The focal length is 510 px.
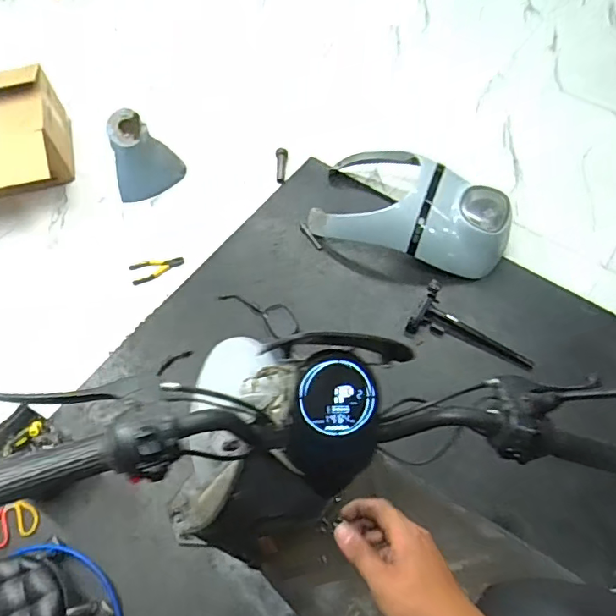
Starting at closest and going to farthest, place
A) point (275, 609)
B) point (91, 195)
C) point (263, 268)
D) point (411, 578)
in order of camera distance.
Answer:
point (411, 578) → point (275, 609) → point (263, 268) → point (91, 195)

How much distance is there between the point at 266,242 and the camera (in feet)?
6.03

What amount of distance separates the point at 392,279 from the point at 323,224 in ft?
1.03

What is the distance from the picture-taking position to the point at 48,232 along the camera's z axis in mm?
1961

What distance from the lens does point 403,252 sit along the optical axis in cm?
169.8

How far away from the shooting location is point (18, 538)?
4.650ft

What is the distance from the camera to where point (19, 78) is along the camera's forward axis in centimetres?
193.1

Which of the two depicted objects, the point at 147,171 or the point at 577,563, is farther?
the point at 147,171

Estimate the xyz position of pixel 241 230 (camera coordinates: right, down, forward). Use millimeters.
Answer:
(-243, -284, 1881)

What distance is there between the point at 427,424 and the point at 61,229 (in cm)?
178.9

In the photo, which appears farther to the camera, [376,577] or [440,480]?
[440,480]

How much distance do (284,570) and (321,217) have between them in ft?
3.82

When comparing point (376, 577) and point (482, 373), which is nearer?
point (376, 577)

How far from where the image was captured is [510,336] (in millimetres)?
1723

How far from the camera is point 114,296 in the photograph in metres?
1.80

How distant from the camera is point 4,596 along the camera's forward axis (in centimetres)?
119.6

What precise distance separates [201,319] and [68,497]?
64.8 cm

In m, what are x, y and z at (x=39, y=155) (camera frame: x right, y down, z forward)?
(-0.965, -0.549, 1.845)

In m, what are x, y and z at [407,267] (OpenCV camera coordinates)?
(0.333, -0.135, 1.720)

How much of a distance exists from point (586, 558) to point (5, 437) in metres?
1.61

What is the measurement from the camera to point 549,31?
2192 mm

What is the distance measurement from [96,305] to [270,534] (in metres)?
1.09

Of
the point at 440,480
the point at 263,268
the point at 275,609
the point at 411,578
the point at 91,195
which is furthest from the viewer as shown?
the point at 91,195
